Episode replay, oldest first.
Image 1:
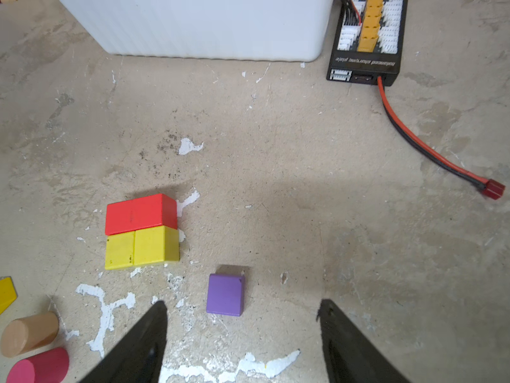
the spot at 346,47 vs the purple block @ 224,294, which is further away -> spot at 346,47
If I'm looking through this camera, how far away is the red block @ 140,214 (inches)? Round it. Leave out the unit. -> 8
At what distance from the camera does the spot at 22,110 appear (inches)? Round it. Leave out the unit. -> 12
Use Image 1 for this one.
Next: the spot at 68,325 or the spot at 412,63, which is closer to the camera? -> spot at 68,325
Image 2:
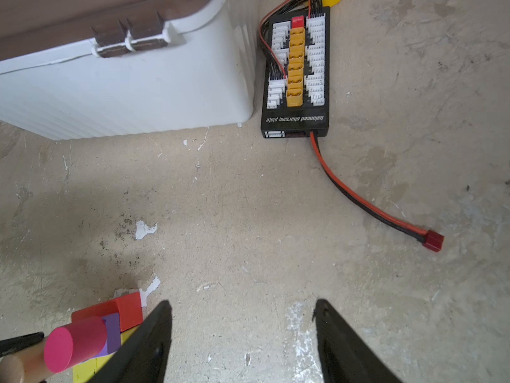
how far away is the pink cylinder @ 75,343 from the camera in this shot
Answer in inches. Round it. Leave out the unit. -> 6
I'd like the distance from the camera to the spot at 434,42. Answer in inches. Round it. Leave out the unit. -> 9
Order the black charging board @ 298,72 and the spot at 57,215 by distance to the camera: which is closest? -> black charging board @ 298,72
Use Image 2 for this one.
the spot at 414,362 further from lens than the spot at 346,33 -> No
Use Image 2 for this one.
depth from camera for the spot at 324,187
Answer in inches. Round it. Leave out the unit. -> 9
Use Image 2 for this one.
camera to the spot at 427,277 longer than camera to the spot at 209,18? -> Yes
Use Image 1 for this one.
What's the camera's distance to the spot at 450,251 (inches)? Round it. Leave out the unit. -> 7
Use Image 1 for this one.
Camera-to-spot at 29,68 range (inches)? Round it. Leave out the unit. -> 13
